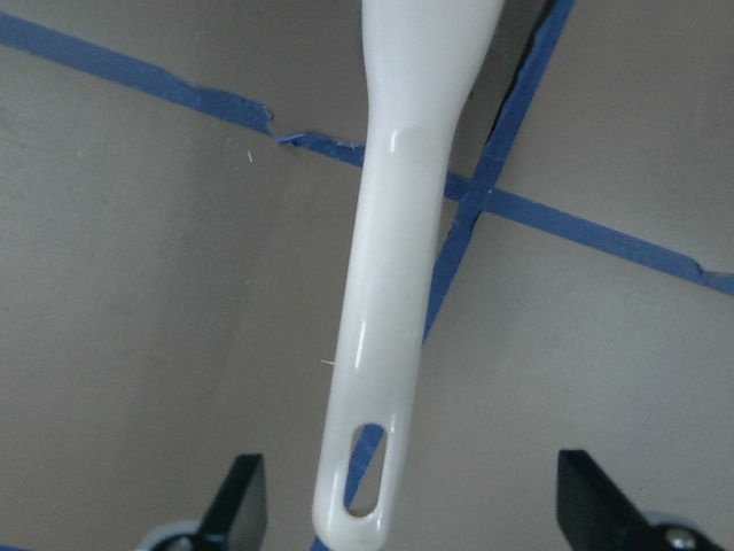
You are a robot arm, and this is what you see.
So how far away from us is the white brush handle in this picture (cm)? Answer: 14.0
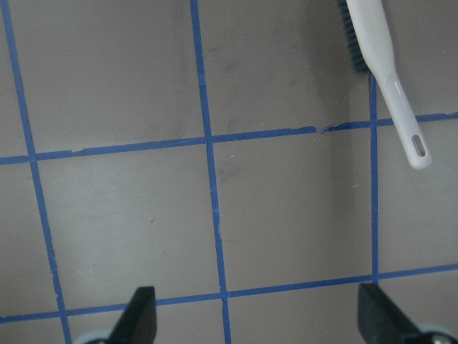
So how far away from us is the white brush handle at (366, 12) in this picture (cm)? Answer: 39.9
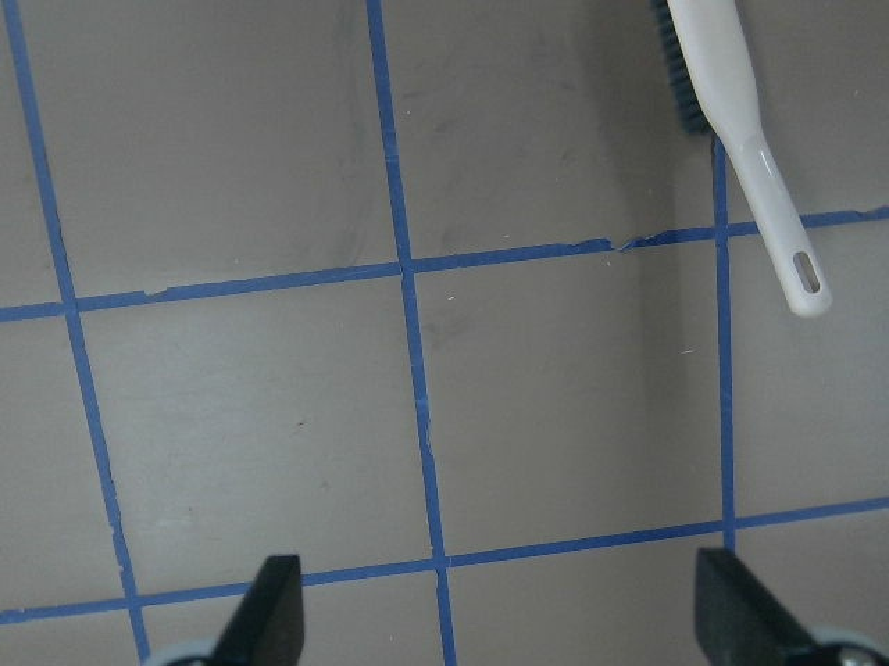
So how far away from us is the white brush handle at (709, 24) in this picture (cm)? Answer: 40.5
